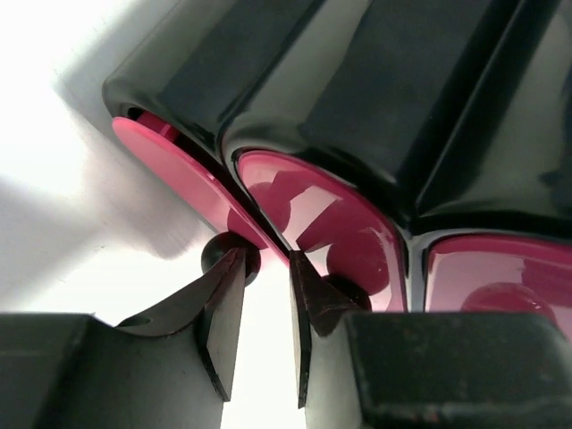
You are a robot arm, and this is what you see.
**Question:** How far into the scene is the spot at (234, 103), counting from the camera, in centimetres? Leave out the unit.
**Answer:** 9.0

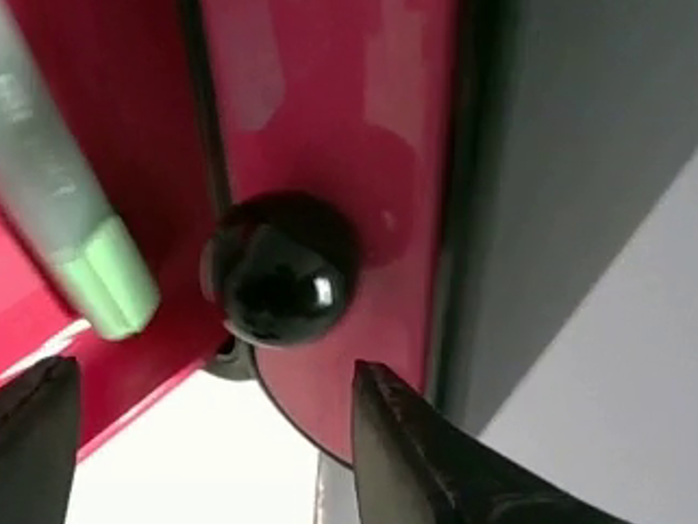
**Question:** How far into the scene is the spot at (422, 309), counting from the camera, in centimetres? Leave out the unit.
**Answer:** 16.6

